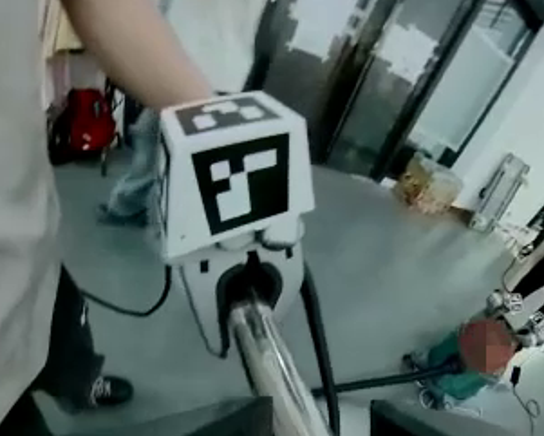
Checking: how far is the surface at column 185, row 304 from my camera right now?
~1.16 m.
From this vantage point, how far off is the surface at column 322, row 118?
~2.60 m.
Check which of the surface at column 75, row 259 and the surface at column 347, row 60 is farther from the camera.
The surface at column 347, row 60.
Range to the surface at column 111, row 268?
~1.22 m.
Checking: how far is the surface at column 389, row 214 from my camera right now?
~2.53 m.
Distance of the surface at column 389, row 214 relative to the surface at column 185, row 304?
~2.10 m.
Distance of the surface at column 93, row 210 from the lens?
~1.49 m.
